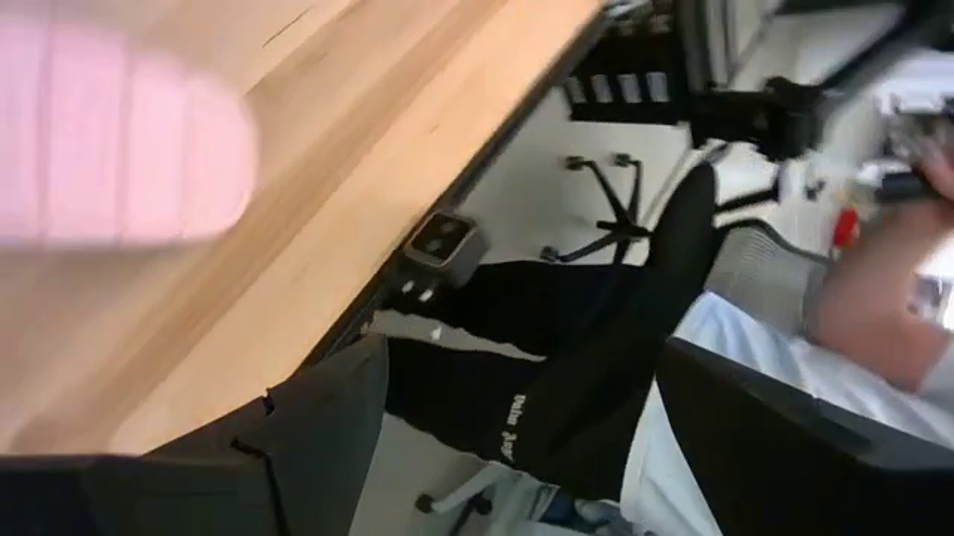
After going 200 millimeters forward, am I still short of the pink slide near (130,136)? no
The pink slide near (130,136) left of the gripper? yes
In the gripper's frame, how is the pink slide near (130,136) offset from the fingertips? 150 millimeters to the left, 42 millimeters up, 100 millimeters forward
